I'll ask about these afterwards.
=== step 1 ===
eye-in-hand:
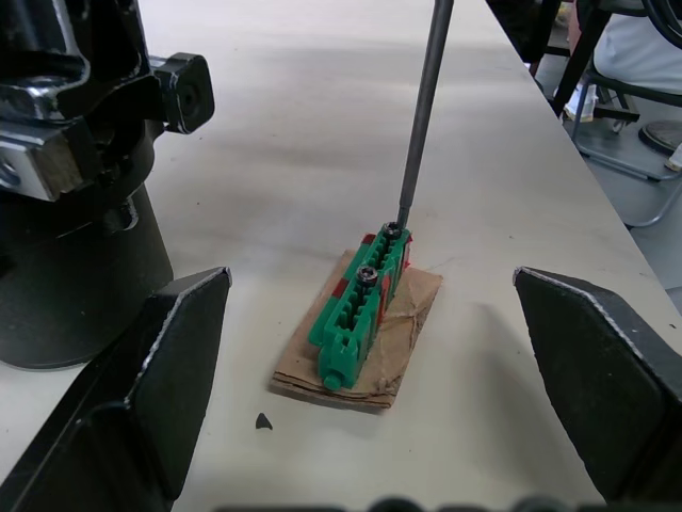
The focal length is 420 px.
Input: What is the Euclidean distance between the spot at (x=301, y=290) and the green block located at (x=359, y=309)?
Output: Close to 3.1 centimeters.
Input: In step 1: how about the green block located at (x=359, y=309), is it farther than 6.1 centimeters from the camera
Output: yes
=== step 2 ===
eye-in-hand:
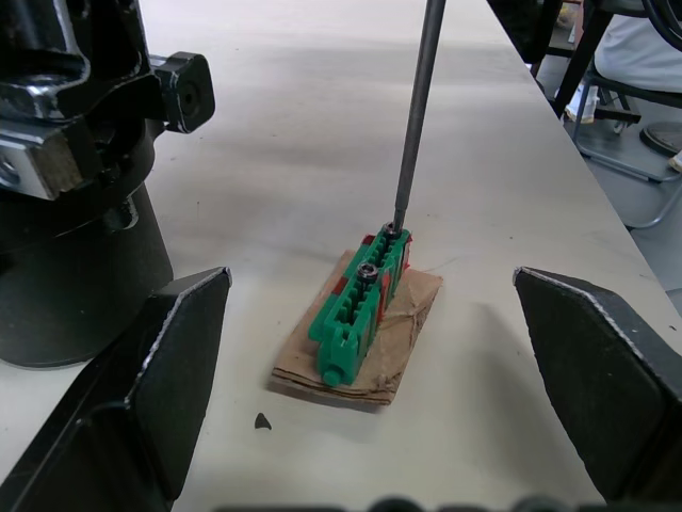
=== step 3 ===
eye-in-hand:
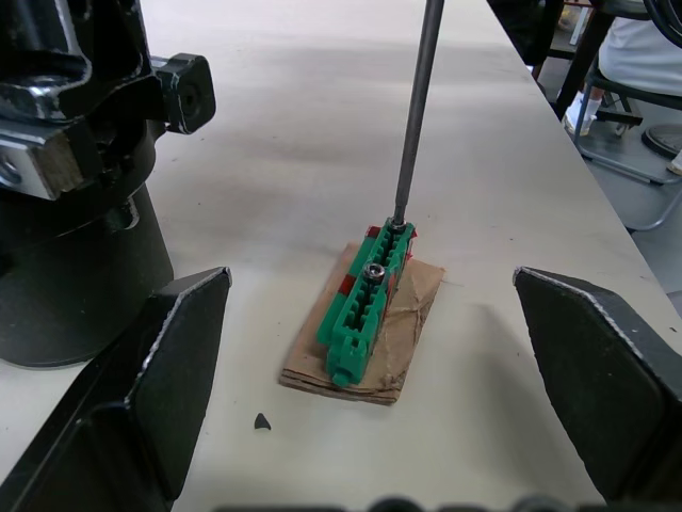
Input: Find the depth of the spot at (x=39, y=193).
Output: Looks like 6.1 centimeters.
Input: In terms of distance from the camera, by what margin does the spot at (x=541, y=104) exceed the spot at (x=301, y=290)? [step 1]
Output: Approximately 10.7 centimeters.
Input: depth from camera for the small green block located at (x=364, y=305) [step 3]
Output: About 10.0 centimeters.
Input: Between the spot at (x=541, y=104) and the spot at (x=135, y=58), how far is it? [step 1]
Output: Straight line: 21.8 centimeters.
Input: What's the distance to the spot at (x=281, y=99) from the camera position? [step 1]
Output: About 21.8 centimeters from the camera.
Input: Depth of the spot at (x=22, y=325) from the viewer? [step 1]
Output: 8.8 centimeters.
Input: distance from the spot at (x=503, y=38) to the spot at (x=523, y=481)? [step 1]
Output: Approximately 32.6 centimeters.
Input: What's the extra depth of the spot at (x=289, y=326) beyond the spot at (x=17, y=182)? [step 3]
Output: by 4.9 centimeters
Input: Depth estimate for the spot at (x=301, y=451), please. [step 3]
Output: About 8.6 centimeters.
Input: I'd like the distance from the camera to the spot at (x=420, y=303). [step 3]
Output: That's 11.1 centimeters.
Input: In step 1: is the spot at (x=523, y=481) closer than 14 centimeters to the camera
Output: yes
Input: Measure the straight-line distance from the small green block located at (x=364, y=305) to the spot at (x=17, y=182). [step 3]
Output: It comes to 6.9 centimeters.
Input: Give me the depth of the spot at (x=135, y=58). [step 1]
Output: Somewhere near 6.9 centimeters.
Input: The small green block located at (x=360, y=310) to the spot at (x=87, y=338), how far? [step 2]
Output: About 6.3 centimeters, straight-line.
